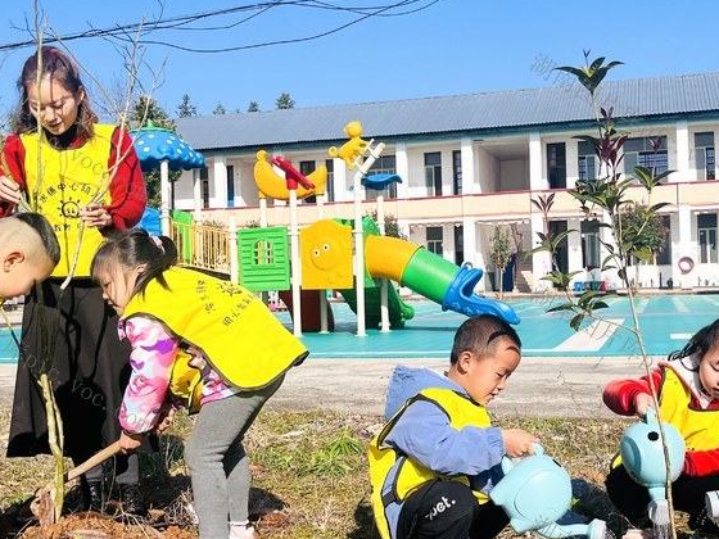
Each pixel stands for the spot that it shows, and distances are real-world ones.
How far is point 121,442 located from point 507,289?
31.5m

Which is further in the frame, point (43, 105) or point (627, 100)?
point (627, 100)

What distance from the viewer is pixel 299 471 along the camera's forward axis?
4615 mm

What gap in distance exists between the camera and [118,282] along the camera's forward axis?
10.2 feet

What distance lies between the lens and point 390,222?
32.4m

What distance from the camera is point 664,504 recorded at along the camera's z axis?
2.80m

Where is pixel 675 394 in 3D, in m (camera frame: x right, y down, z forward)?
(1.11, 0.44, 3.30)

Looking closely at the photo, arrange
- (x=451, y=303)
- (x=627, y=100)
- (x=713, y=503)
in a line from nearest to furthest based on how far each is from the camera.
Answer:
1. (x=713, y=503)
2. (x=451, y=303)
3. (x=627, y=100)

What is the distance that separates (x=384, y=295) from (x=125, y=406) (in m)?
12.2

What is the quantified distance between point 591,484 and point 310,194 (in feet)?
38.7

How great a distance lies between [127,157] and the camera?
12.4 ft

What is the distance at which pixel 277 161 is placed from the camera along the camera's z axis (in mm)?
14383

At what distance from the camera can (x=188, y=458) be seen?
3.11 meters

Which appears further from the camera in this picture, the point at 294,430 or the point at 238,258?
the point at 238,258

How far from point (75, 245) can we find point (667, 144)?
32.8 m

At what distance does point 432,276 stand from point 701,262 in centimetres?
2221

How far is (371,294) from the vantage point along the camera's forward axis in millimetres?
17967

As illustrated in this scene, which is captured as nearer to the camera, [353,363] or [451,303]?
[353,363]

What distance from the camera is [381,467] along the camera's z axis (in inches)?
118

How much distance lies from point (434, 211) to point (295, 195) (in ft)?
73.3

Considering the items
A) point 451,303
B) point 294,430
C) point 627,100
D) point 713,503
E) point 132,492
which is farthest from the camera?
point 627,100

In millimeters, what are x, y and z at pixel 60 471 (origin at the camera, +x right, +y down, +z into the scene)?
(-1014, 688, 3253)

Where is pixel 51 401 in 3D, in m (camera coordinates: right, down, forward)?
(-1.04, 0.44, 3.23)
